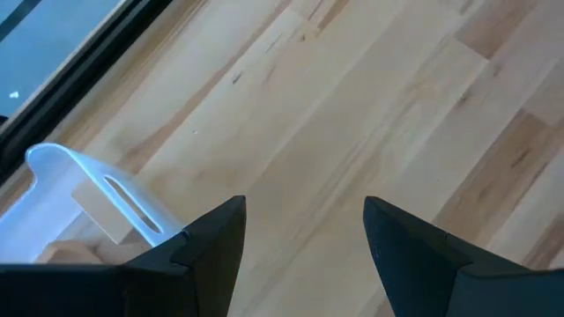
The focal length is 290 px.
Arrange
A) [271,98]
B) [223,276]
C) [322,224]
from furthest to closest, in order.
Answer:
[271,98]
[322,224]
[223,276]

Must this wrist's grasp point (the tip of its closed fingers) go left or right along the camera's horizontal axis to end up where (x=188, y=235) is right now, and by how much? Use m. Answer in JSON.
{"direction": "left", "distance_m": 0.035}

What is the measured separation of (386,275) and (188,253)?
2.39 inches

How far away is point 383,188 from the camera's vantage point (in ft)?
0.799

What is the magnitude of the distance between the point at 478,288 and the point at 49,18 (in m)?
1.885

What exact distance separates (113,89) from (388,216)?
0.288 metres

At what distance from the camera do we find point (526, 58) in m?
0.250

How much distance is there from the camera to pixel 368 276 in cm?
23.4

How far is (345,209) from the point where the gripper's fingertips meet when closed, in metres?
0.142

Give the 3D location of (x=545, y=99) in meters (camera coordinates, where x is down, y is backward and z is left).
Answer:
(-0.054, -0.244, -0.225)

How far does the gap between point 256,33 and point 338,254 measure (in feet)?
0.711

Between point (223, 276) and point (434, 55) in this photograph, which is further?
point (434, 55)

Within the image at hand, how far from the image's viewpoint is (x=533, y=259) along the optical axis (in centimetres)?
22.6

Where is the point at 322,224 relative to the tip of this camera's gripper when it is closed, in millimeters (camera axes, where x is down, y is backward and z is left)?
(34, -133, -23)

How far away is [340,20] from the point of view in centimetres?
27.0

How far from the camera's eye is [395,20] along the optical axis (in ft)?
0.871

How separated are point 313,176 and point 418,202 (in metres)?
0.091

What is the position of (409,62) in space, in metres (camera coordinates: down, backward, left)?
(-0.089, -0.258, -0.114)

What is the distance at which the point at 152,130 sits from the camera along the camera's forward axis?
0.877 feet

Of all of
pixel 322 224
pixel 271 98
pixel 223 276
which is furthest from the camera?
pixel 271 98

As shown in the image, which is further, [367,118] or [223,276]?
[367,118]

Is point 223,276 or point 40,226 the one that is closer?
point 223,276

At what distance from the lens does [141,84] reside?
275mm

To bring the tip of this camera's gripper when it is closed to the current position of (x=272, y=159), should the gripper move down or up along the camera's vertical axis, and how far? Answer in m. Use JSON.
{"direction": "up", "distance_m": 0.020}

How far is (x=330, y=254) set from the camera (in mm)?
239

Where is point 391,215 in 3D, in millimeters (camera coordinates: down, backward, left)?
(17, -87, -33)

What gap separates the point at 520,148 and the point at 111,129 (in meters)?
0.367
